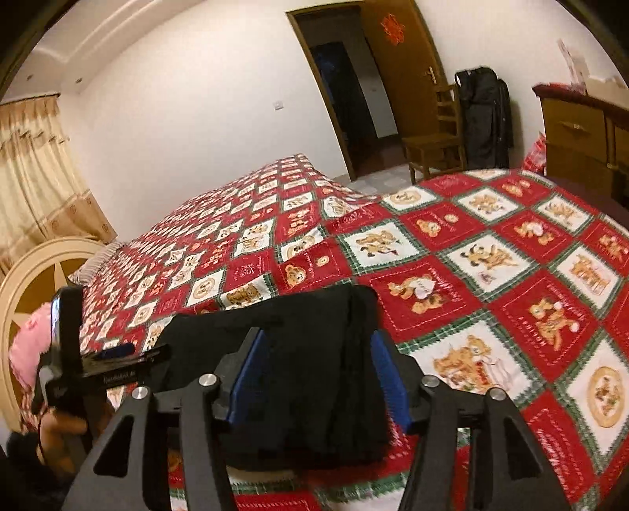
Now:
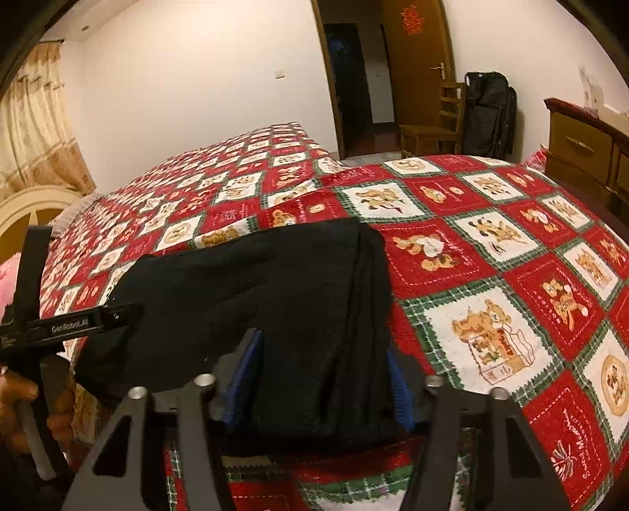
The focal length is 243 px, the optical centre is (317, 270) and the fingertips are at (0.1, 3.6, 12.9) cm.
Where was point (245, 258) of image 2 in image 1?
[262, 322]
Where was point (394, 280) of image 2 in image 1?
[387, 327]
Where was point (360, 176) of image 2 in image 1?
[360, 219]
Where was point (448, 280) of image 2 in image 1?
[435, 320]
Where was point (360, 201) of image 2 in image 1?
[360, 249]
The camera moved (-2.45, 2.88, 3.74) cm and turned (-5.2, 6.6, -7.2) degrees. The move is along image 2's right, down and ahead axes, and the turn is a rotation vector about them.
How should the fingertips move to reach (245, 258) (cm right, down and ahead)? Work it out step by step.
Same point in image 1: (262, 322)
Lens distortion: small
With the camera's turn undone = (262, 322) rotated by (5.2, -6.6, 7.2) degrees = (228, 292)
Parallax in y = 292 - 258 = 34 px
Pixels from centre = 292 - 270 = 22 px
Depth = (focal length * move down - pixels from centre * move ahead) / parallax = (243 * 2.88 - 22 * 3.74) / 34 = (699.84 - 82.28) / 34 = 617.56 / 34 = 18.2 cm
Right of the camera = (x - centre x) * depth / focal length = (245 - 317) * 18.2 / 243 = -5.4 cm
Down from the camera = (y - centre y) * depth / focal length = (258 - 270) * 18.2 / 243 = -0.9 cm
Offset = (right, down, depth) - fingertips = (-5.4, -0.9, 18.2) - (0.1, 3.6, 12.9) = (-5.5, -4.5, 5.3) cm
Between the fingers? no
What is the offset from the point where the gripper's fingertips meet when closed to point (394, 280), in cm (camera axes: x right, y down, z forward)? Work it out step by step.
Same point in image 1: (387, 327)
Lens distortion: small
With the camera's turn undone = (387, 327) rotated by (5.2, -6.6, 7.2) degrees = (351, 309)
Parallax in x = 351 - 394 = -43 px
Pixels from centre = 351 - 317 = 34 px
Depth = (focal length * move right - pixels from centre * move ahead) / parallax = (243 * (-2.45) - 34 * 3.74) / (-43) = (-595.35 - 127.16) / (-43) = -722.51 / (-43) = 16.8 cm
Right of the camera: about 5.6 cm
Down from the camera: about 0.7 cm
Offset = (right, down, depth) - fingertips = (5.6, 0.7, 16.8) - (0.1, 3.6, 12.9) = (5.5, -2.9, 3.9) cm
Between the fingers? no
